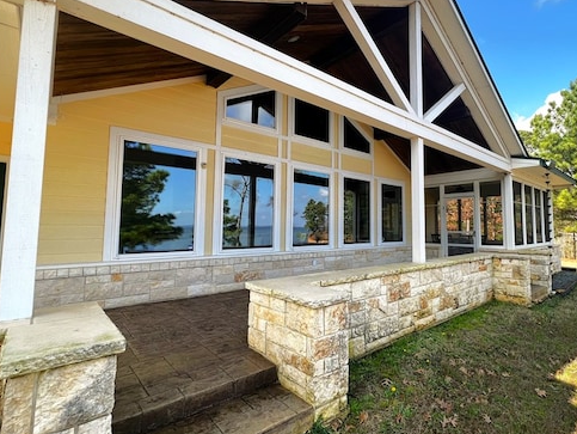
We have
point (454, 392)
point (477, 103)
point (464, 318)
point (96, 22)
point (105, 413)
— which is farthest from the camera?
point (477, 103)

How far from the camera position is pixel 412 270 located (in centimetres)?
398

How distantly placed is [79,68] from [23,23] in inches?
89.0

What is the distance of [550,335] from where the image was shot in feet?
13.8

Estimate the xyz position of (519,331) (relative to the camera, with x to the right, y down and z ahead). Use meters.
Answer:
(3.41, 1.68, 4.29)

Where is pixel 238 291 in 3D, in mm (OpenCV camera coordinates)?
(-810, 1248, 5576)

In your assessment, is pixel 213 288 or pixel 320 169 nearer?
pixel 213 288

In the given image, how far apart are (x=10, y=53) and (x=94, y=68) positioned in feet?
4.42

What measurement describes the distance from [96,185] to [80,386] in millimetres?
3670

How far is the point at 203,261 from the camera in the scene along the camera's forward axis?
5348 millimetres

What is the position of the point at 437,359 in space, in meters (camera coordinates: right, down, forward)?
(1.69, 1.59, 3.40)

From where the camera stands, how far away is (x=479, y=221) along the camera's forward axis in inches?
318

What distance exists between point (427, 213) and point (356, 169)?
3.32 meters

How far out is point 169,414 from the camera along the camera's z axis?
2247 millimetres

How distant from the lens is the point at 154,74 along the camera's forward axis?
473 centimetres

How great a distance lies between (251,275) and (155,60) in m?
3.63

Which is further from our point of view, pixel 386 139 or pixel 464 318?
pixel 386 139

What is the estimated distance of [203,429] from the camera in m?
2.16

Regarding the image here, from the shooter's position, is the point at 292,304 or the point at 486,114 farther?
the point at 486,114

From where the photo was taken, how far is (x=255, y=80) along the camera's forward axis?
3.00m

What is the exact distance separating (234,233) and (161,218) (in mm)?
1230

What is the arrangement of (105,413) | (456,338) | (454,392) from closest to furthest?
(105,413), (454,392), (456,338)

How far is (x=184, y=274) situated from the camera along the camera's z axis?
5174 millimetres
